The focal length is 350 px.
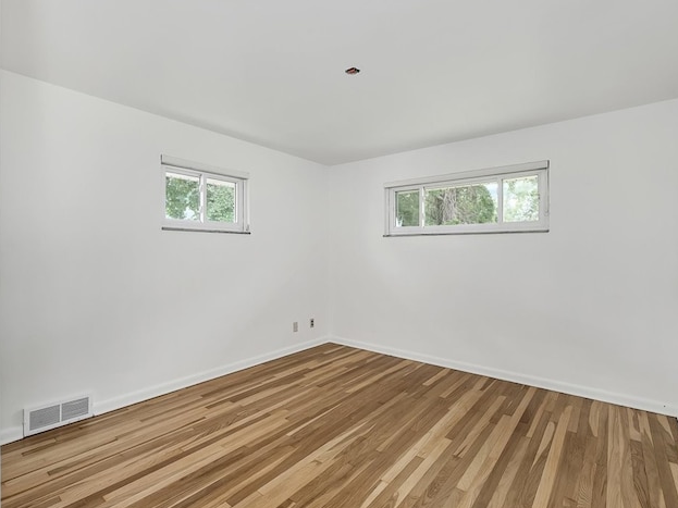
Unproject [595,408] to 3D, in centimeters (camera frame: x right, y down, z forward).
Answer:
(204, 122, 279)

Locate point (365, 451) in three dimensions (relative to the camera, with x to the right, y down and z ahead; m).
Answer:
(0.16, 1.23, 2.19)

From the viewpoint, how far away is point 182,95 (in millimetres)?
2638

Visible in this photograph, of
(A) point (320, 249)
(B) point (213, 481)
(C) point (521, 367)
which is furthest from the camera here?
(A) point (320, 249)

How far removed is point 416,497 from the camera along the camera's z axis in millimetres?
1783

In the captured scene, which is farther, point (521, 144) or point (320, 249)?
point (320, 249)

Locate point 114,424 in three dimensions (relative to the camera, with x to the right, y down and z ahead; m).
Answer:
(-1.60, 1.22, 2.53)

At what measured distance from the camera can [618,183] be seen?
9.42ft

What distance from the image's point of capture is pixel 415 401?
2.91 meters

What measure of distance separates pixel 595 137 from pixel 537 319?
1653 millimetres

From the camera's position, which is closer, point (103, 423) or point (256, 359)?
point (103, 423)

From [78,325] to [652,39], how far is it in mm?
4071

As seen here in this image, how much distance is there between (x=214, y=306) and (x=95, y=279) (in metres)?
1.06

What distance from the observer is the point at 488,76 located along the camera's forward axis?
2.35 meters

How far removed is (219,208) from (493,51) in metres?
2.76

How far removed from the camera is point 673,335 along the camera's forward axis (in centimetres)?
269

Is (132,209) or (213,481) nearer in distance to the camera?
(213,481)

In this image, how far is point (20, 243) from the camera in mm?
2340

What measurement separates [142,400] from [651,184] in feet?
14.6

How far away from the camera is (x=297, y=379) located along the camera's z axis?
3.42 metres

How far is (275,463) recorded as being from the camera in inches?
81.1

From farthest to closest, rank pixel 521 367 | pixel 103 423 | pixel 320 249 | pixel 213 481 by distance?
pixel 320 249 → pixel 521 367 → pixel 103 423 → pixel 213 481

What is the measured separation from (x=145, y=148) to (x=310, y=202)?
206 cm
